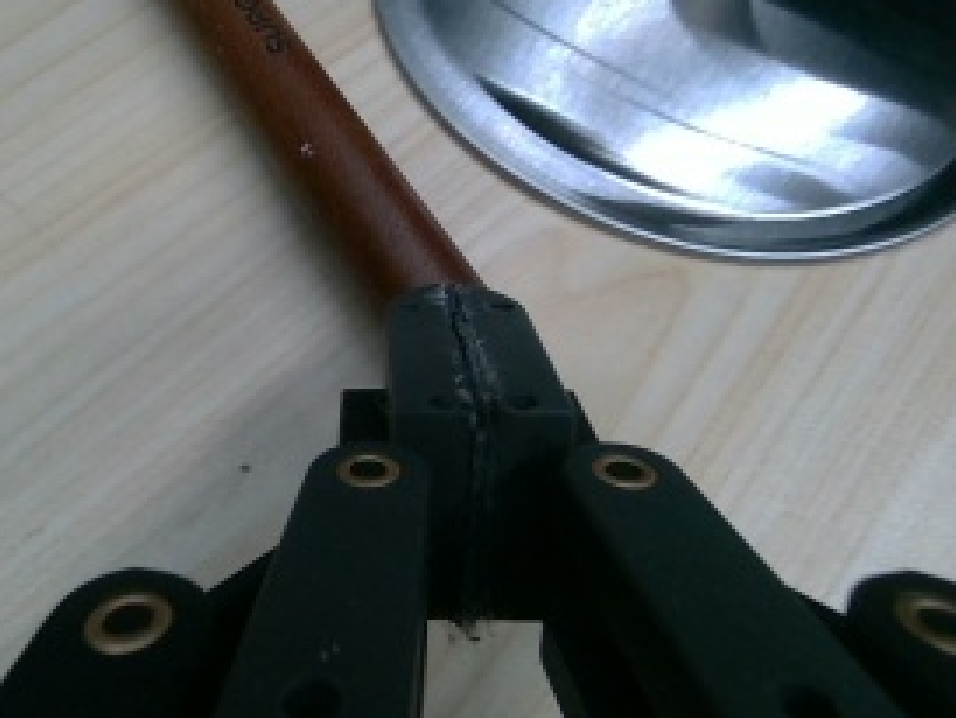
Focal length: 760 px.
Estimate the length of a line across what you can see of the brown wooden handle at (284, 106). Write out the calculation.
True span ≈ 1.4 cm
Endpoints: (261, 124), (326, 76)
Apparent span = √((326 - 261)² + (124 - 76)²) = 81 px
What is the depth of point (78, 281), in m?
0.13
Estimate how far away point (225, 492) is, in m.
0.12
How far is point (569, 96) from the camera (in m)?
0.15
